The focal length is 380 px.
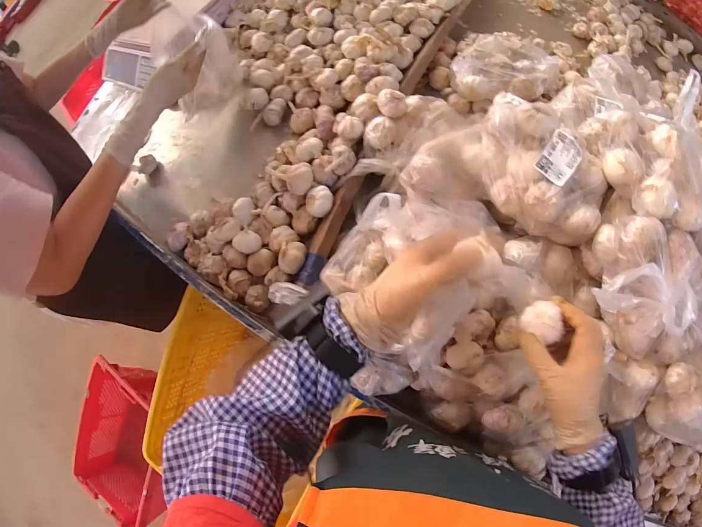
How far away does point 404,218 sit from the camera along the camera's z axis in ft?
1.481

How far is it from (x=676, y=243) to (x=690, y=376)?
0.159 metres

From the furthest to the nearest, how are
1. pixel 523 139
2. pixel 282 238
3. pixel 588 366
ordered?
pixel 282 238
pixel 523 139
pixel 588 366

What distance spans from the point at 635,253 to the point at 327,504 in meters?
0.368

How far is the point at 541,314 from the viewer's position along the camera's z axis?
0.336m

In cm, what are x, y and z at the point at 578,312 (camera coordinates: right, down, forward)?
(23.1, 4.8, 33.2)

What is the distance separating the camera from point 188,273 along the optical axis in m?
0.561

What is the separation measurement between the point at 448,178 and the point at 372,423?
0.342 m

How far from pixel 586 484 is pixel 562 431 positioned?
65 millimetres

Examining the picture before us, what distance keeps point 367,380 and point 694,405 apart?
412 millimetres

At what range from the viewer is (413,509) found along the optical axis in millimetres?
207

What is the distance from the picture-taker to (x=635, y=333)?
0.327 m

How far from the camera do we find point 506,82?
0.531 meters

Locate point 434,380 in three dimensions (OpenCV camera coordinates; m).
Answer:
(0.094, 0.137, 0.417)

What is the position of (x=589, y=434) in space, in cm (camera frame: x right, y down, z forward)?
(22.6, 17.0, 28.7)

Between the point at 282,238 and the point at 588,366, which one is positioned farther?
the point at 282,238

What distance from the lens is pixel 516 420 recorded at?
0.400 metres

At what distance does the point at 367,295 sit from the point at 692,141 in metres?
0.415

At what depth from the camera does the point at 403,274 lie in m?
0.336

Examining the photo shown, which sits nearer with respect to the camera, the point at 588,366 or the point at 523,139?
the point at 588,366

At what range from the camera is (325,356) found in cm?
34.7

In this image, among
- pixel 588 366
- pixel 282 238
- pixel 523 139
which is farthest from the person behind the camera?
pixel 282 238
